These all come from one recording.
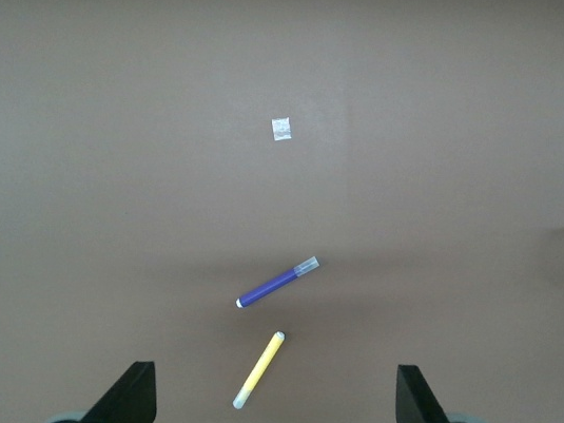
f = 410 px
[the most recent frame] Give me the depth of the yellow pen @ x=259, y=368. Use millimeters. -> 600 mm
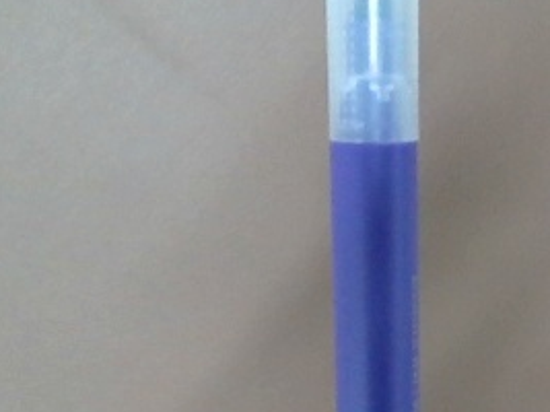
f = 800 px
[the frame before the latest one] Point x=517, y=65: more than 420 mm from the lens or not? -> yes
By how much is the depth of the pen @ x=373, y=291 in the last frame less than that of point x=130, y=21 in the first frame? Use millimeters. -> 433 mm
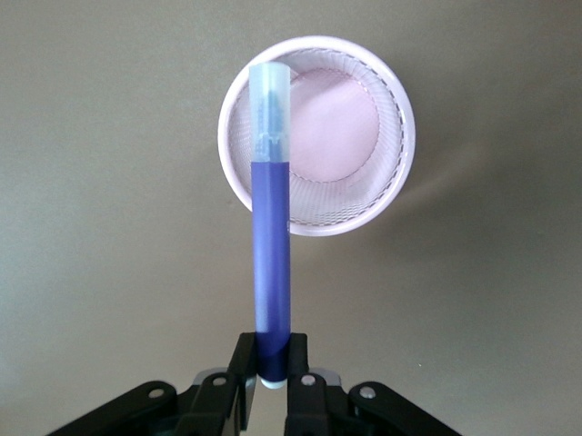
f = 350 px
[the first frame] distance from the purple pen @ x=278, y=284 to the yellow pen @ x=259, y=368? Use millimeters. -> 130 mm
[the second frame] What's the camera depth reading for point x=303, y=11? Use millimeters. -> 385 mm
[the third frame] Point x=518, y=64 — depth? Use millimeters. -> 223 mm
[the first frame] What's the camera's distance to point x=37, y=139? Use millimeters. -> 591 mm
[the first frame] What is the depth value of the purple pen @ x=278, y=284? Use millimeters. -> 592 mm
